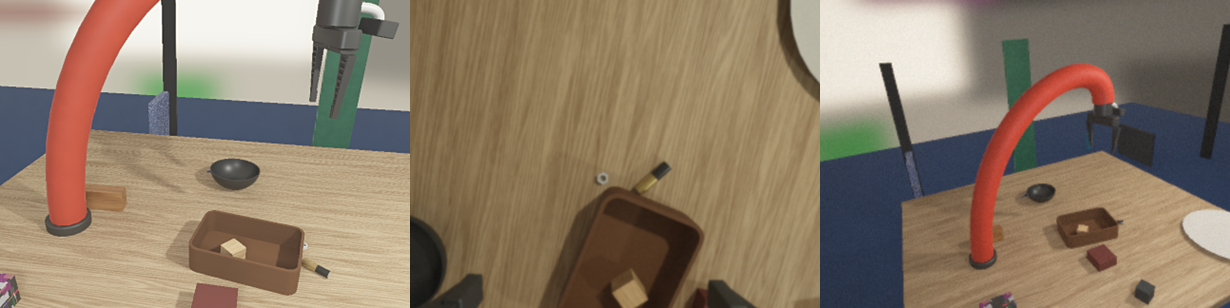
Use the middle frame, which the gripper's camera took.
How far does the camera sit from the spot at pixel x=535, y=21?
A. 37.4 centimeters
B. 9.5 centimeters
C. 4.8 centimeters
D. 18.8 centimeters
A. 37.4 centimeters
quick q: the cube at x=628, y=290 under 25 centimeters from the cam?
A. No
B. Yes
A. No
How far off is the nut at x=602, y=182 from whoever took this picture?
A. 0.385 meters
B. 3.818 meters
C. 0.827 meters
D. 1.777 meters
A. 0.385 meters
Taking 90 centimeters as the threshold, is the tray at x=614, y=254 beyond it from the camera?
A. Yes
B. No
B. No
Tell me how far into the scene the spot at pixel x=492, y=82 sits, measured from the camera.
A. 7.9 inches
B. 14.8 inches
B. 14.8 inches
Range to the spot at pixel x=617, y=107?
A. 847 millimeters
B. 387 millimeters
B. 387 millimeters
